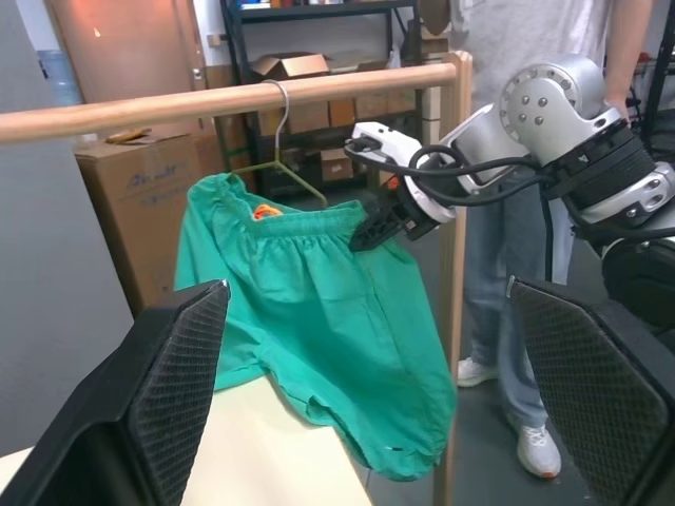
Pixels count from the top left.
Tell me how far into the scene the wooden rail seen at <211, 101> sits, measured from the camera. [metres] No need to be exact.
0.41 meters
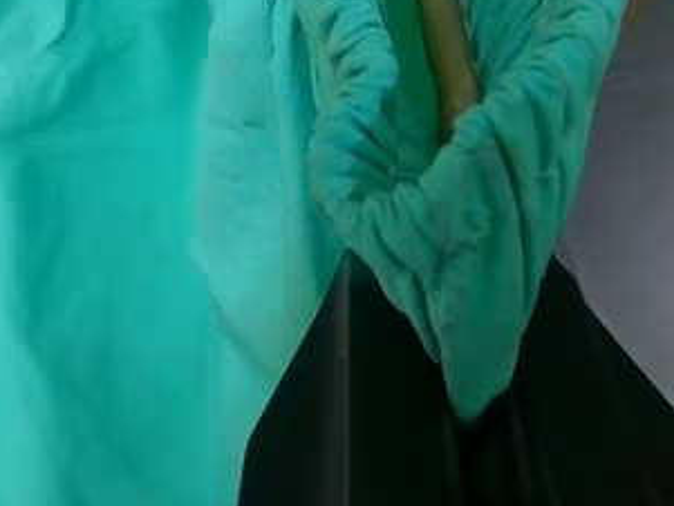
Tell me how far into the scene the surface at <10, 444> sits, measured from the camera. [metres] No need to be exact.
0.26 meters
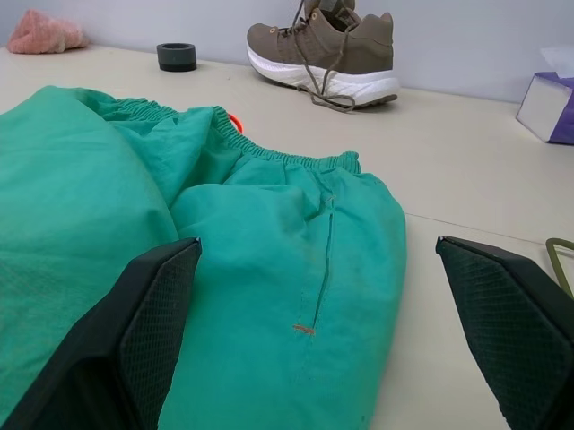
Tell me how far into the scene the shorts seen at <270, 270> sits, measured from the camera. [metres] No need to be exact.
0.16 meters
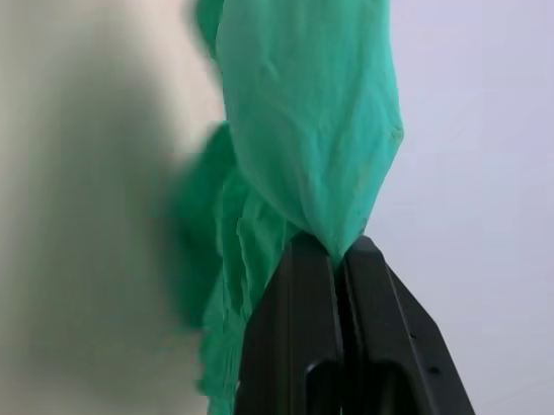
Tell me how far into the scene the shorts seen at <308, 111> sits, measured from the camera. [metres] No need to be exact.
0.08 meters
